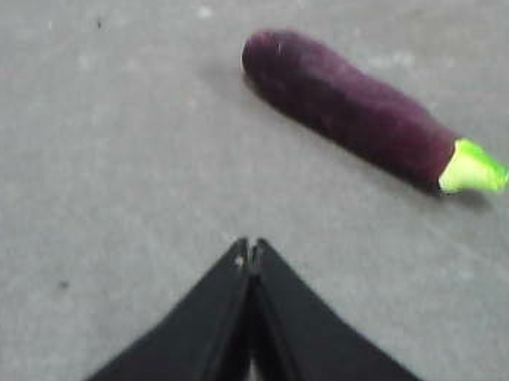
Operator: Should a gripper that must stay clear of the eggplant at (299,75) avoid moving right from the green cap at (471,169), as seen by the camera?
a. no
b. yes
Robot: a
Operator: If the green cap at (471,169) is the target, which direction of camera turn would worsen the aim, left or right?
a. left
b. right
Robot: a
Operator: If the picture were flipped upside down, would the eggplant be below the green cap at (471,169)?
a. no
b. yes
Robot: b
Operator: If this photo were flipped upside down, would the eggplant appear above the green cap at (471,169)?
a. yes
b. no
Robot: b
